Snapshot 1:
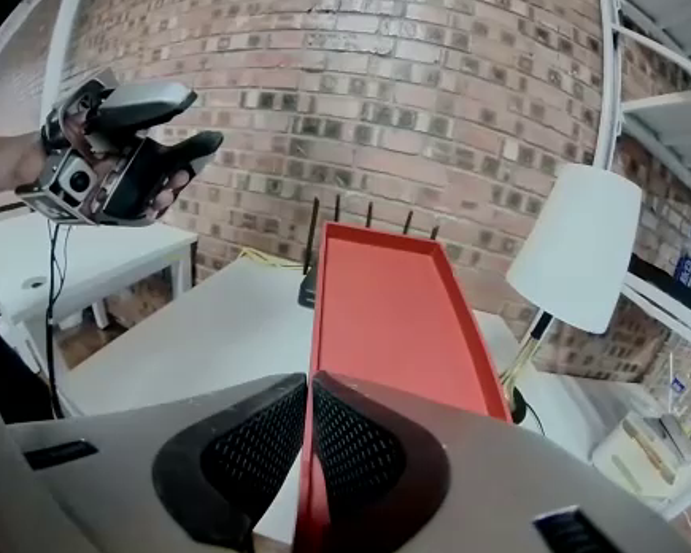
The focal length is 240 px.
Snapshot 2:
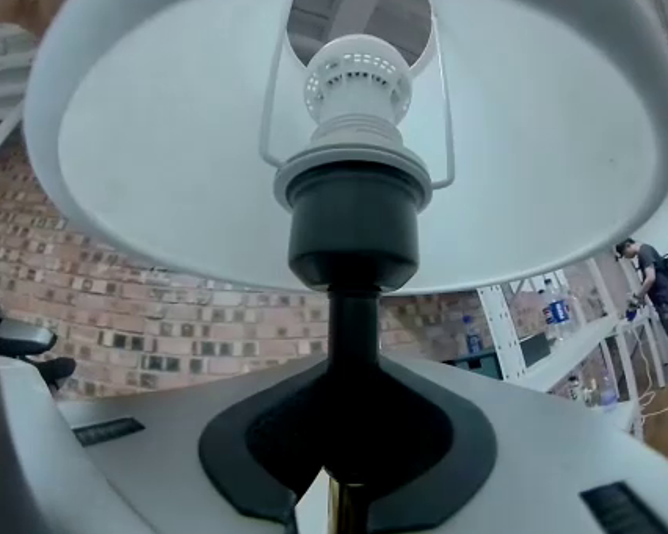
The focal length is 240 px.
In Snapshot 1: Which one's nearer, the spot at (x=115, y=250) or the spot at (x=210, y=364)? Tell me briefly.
The spot at (x=210, y=364), by the look of it.

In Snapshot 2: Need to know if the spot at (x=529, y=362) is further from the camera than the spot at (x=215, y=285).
no

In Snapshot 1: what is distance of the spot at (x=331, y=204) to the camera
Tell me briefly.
That's 683 mm.

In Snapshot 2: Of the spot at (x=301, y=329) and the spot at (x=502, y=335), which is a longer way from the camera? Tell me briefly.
The spot at (x=301, y=329) is the more distant one.

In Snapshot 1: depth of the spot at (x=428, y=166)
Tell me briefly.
606 mm or so.

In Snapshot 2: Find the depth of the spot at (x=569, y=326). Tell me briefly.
The camera is 646 mm from the spot at (x=569, y=326).

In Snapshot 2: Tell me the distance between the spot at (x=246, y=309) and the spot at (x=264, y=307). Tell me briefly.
Roughly 70 mm.

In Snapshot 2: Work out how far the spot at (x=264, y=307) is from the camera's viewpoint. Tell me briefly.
I'd say 978 mm.

